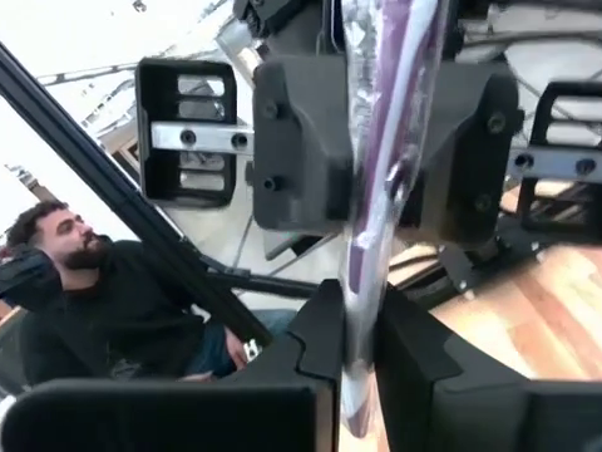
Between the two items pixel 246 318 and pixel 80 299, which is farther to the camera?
pixel 80 299

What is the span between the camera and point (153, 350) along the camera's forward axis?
4.114 ft

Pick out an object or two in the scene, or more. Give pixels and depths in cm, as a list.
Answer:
- toothbrush (383, 126): 7.1 cm

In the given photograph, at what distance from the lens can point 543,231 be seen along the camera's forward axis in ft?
0.478

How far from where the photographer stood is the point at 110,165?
1.738 ft

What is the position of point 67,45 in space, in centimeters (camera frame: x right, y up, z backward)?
(-227.0, 175.0, -402.6)

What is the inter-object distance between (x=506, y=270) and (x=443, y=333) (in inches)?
21.42

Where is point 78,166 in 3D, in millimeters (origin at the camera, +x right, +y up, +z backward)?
(-278, 74, -518)

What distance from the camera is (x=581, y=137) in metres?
0.148

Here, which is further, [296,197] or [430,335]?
[296,197]

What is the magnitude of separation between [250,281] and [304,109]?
0.487 meters

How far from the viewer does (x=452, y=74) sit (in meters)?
0.123

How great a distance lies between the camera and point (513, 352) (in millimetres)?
455

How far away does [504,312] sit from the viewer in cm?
50.7

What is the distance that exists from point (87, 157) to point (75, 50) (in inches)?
173.33

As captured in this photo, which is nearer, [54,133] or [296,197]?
[296,197]

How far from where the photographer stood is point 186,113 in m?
0.168
